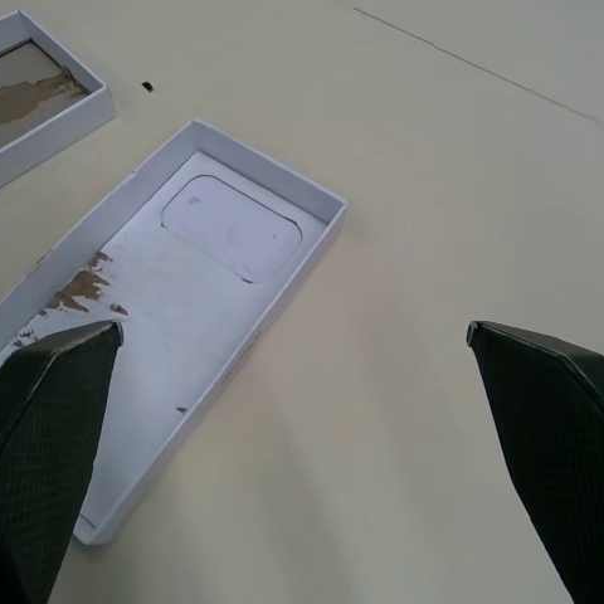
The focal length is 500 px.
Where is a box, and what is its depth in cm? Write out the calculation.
Position in the image: (195, 251)
Edges: (60, 240), (225, 382)
Apparent span = sqrt((225 - 60)^2 + (382 - 240)^2) = 218 px
Physical span: about 10.4 cm
Distance from the camera = focal length * physical span / apparent span = 500 * 10.4 / 218 = 23.9 cm
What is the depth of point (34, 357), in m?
0.072
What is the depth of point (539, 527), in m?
0.078
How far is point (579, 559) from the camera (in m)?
0.068
